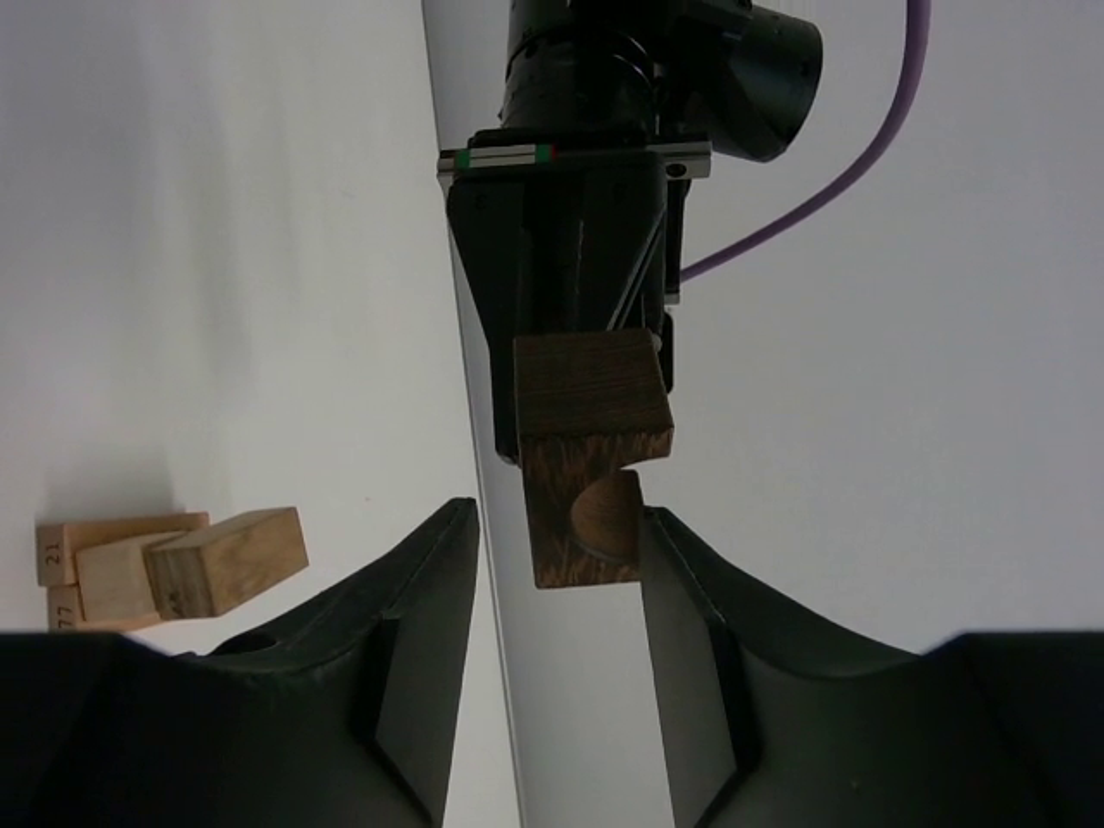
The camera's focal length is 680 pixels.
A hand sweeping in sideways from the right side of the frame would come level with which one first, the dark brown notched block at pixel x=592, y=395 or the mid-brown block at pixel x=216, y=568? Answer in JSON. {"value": "the dark brown notched block"}
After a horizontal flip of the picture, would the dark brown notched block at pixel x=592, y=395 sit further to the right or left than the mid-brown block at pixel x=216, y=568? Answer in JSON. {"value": "left"}
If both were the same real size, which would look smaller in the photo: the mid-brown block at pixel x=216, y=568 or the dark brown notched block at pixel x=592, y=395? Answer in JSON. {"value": "the mid-brown block"}
